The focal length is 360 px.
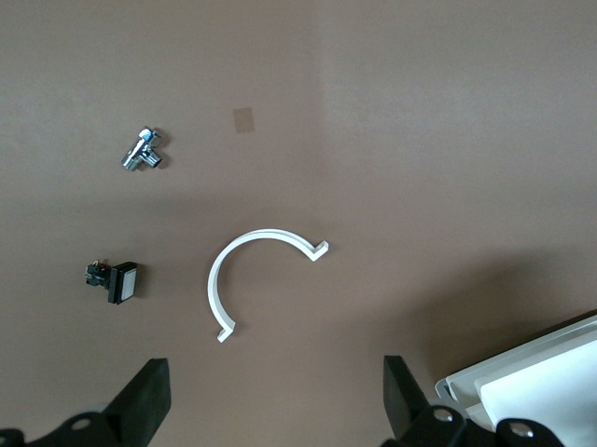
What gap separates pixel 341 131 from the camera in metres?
0.459

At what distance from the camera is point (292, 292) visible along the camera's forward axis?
1.647ft

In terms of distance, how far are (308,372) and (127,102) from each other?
441 mm

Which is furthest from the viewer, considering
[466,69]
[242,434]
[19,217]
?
[242,434]

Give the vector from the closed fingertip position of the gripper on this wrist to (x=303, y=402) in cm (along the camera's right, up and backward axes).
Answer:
(1.4, -19.9, -37.2)

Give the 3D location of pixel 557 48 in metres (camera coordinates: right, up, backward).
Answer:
(0.314, 0.220, -0.441)

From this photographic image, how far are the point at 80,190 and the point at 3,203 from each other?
10.6cm

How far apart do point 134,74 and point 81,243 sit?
235 millimetres

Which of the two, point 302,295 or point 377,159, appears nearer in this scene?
point 377,159

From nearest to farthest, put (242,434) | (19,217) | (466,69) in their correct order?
(466,69) → (19,217) → (242,434)

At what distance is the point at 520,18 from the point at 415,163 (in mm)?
209

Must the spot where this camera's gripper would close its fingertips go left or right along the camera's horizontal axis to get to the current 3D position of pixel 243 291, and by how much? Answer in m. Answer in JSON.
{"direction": "left", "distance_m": 0.069}

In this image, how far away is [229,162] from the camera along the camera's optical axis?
1.529ft

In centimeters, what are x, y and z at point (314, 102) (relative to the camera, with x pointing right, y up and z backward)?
(1.7, 15.6, -45.2)

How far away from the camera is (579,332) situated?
1.632 feet

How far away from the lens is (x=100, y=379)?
527 millimetres

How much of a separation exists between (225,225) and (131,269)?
0.451 feet

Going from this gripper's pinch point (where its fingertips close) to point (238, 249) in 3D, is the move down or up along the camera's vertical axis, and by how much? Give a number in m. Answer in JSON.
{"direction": "up", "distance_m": 0.033}

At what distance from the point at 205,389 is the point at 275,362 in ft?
0.371

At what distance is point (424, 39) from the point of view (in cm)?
43.8

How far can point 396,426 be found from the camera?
0.128m

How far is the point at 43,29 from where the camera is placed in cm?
43.4

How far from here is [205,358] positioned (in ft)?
1.710

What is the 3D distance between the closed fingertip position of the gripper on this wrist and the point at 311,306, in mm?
346

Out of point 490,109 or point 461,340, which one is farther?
point 461,340

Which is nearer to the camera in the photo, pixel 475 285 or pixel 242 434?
pixel 475 285

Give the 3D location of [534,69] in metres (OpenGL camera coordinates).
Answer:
(0.290, 0.197, -0.445)
